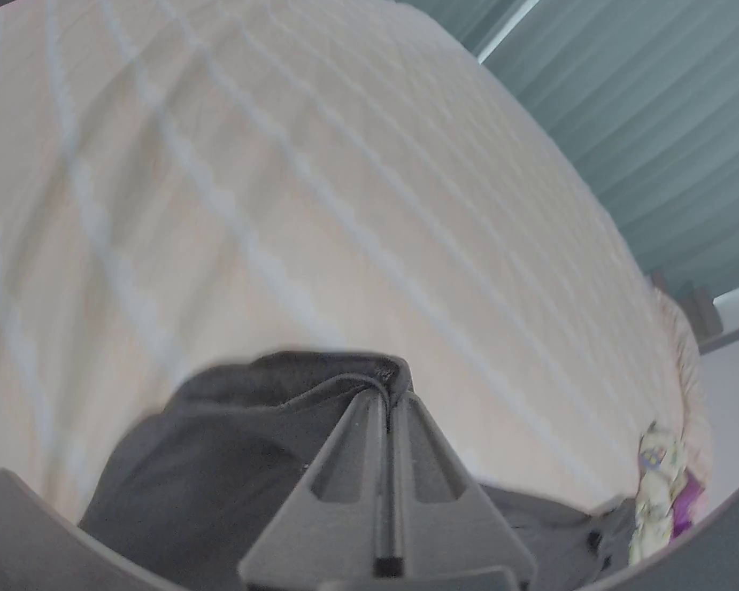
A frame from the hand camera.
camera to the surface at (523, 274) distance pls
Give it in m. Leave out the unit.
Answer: 0.314
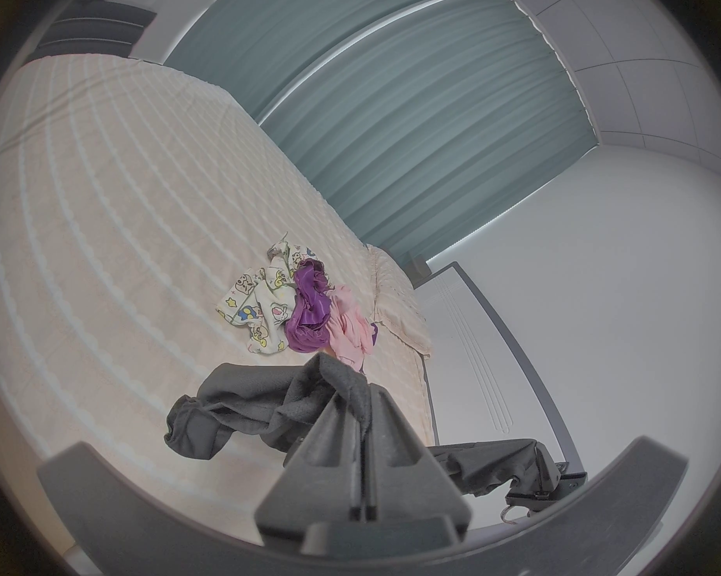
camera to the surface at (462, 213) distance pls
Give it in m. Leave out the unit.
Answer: 1.513
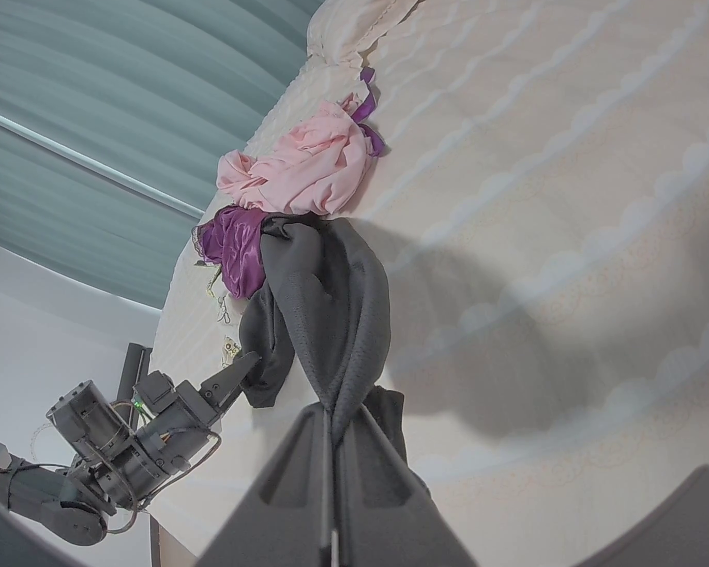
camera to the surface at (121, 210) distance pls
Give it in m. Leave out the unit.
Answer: 1.500
